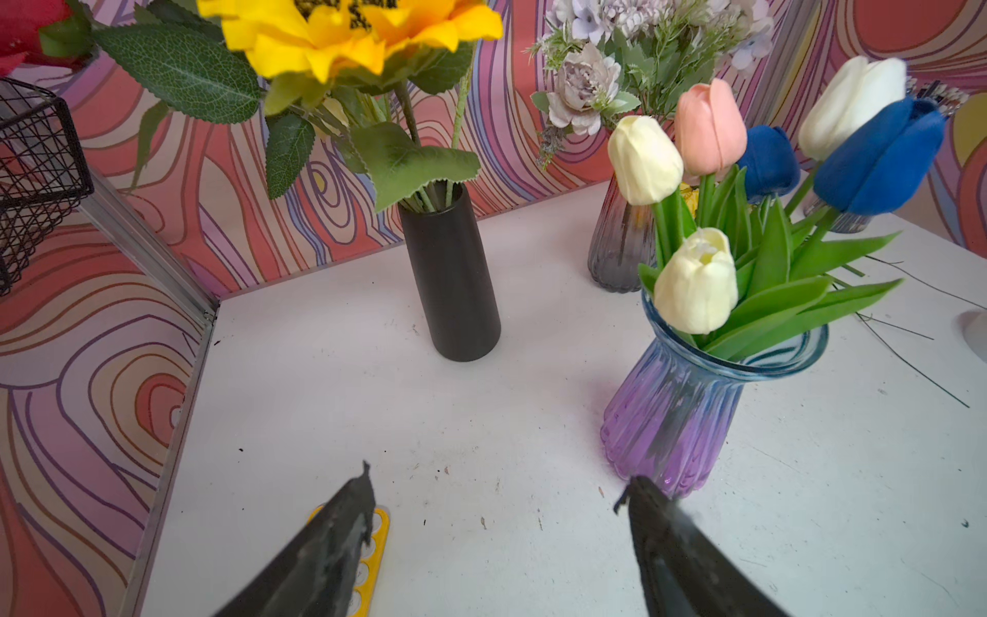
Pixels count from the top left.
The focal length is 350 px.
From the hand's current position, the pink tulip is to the right.
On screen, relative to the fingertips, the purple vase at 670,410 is higher.
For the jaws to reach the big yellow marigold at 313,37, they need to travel 4.9 centimeters to the left, 10.6 centimeters up and 5.1 centimeters forward.
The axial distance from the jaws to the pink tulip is 13.6 centimeters.
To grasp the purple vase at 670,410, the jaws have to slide right.
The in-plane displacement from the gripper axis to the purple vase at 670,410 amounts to 13.1 centimeters to the right and 9.6 centimeters down.
